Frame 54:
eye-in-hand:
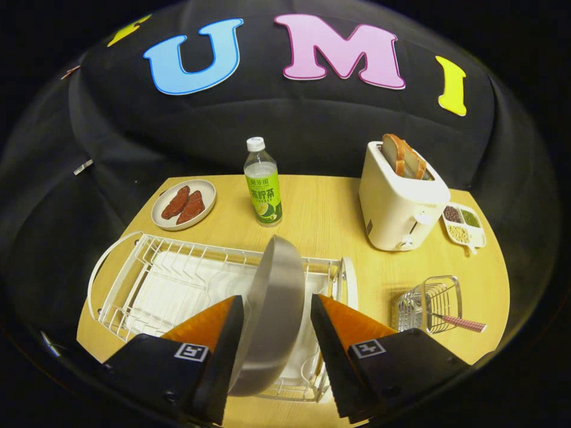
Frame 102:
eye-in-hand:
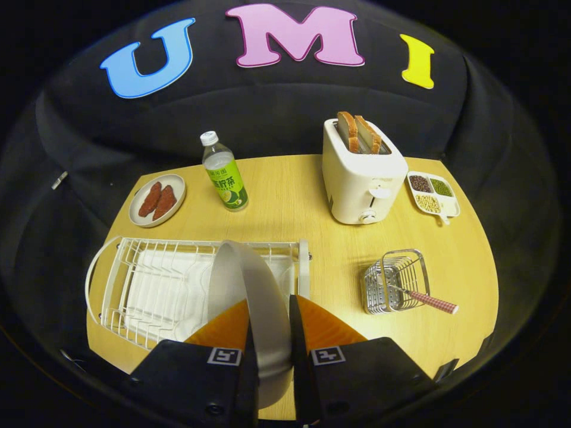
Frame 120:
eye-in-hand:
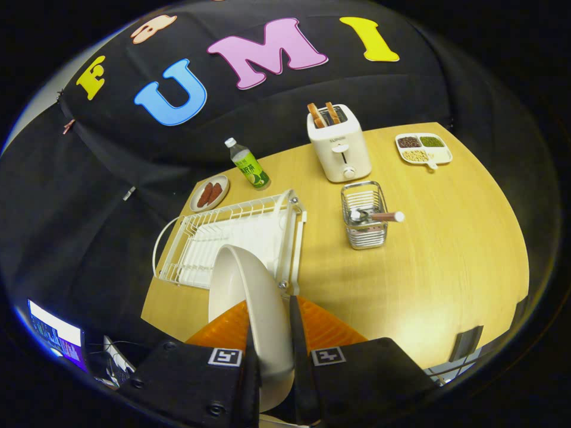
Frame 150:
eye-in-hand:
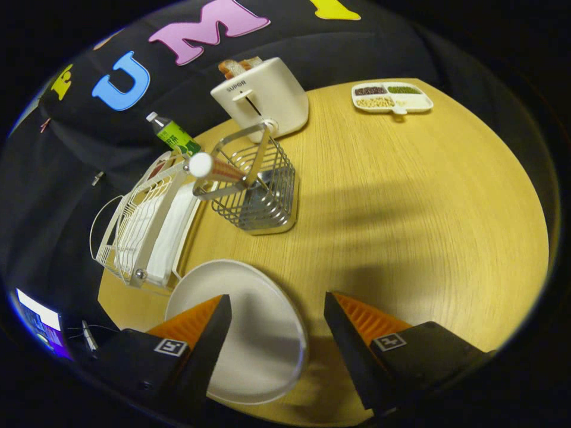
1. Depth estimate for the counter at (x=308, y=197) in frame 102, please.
46.2 cm
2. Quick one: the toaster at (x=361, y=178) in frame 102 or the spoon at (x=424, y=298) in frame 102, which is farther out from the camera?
The toaster
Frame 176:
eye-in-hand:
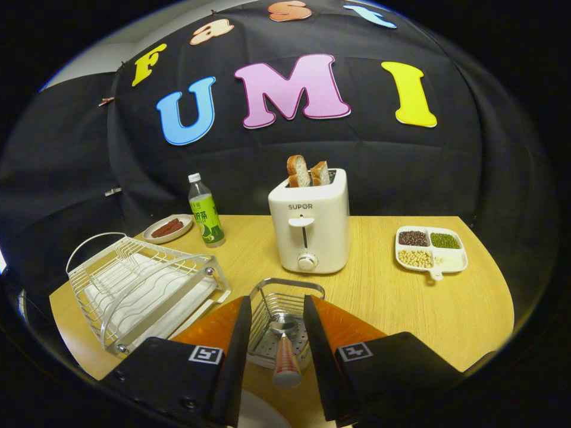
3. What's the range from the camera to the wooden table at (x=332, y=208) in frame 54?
46.8 cm
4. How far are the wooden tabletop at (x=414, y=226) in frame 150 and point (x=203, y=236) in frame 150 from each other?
28.6 cm
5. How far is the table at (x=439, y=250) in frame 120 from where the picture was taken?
27.3 cm
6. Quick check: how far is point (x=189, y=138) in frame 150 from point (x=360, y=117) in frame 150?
42.2 cm
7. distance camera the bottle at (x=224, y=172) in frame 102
34.1 cm
